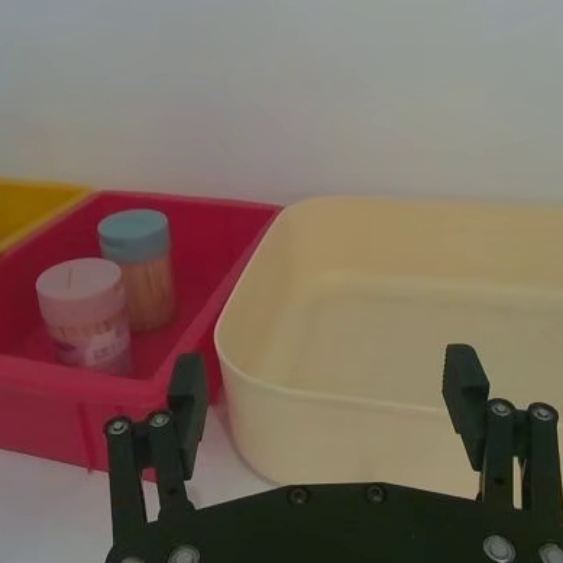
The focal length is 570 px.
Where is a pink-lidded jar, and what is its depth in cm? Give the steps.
Position in the image: (81, 291)
Edges: (46, 324), (127, 313)
Size in pixels = sqrt((127 - 46)^2 + (324 - 313)^2) = 82 px
Physical size: about 4.6 cm
Depth = focal length * physical size / size in pixels = 570 * 4.6 / 82 = 32.0 cm
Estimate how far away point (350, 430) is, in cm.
26.2
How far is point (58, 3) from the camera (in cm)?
52.5
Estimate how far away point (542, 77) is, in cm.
46.4
